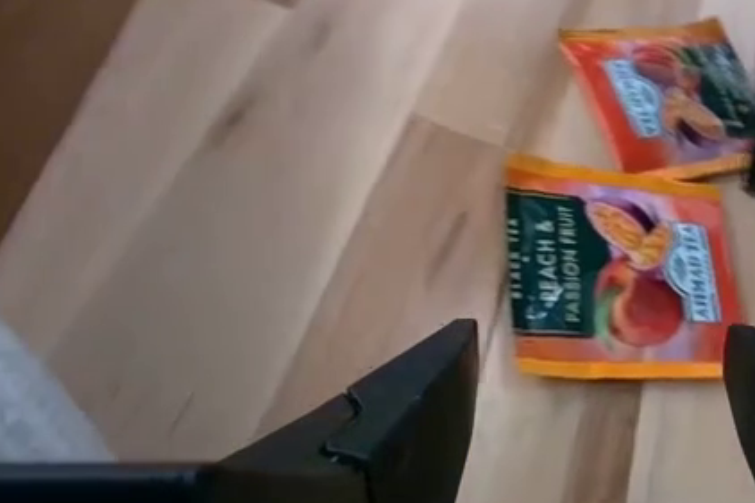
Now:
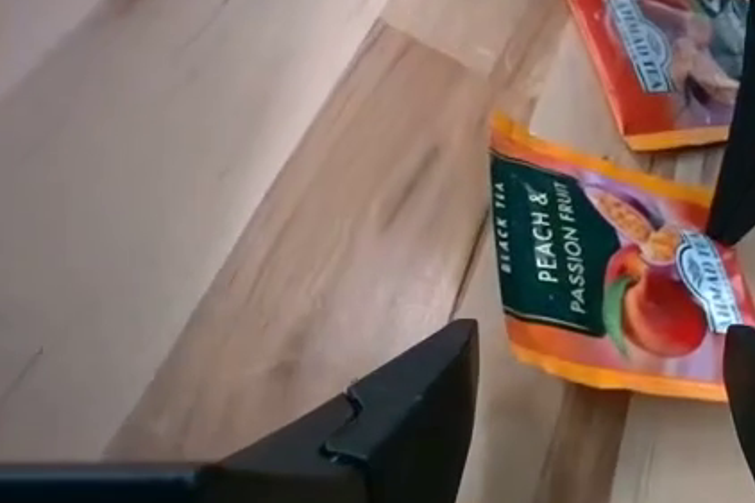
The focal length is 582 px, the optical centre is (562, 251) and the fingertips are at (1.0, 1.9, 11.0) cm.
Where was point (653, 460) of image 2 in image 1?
[658, 444]
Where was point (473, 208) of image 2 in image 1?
[496, 258]
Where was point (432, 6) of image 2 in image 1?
[452, 95]
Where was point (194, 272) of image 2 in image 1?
[287, 331]
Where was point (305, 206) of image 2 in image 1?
[365, 274]
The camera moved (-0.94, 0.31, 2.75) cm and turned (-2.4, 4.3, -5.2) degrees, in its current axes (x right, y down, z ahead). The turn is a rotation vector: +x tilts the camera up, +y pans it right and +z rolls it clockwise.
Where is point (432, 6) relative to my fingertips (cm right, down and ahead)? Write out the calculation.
In image 1: (452, 95)
Lens distortion: small
Corrected for the turn = (452, 95) rotated by (2.4, -4.3, 5.2) degrees = (421, 54)
Parallax in y = 54 - 6 = 48 px
Pixels from centre = 54 - 251 = -197 px
Depth = (focal length * move down - pixels from centre * move ahead) / parallax = (582 * 0.31 - (-197) * 2.75) / 48 = (180.42 - (-541.75)) / 48 = 722.17 / 48 = 15.0 cm
Right of the camera = (x - centre x) * depth / focal length = (432 - 562) * 15.0 / 582 = -3.4 cm
Down from the camera = (y - centre y) * depth / focal length = (6 - 251) * 15.0 / 582 = -6.3 cm
Offset = (right, down, depth) - fingertips = (-3.4, -6.3, 15.0) - (1.0, 1.9, 11.0) = (-4.4, -8.2, 4.0) cm
Would closing now pinch that exact spot? no
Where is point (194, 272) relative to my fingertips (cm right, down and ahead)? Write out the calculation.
In image 1: (287, 331)
Lens distortion: small, but the point shifts too little to triangulate reliably
Estimated depth ≈ 10.0 cm
Right of the camera = (x - centre x) * depth / focal length = (194 - 562) * 10.0 / 582 = -6.3 cm
Down from the camera = (y - centre y) * depth / focal length = (272 - 251) * 10.0 / 582 = 0.4 cm
Offset = (right, down, depth) - fingertips = (-6.3, 0.4, 10.0) - (1.0, 1.9, 11.0) = (-7.3, -1.5, -1.0) cm
Would closing now pinch that exact spot? no
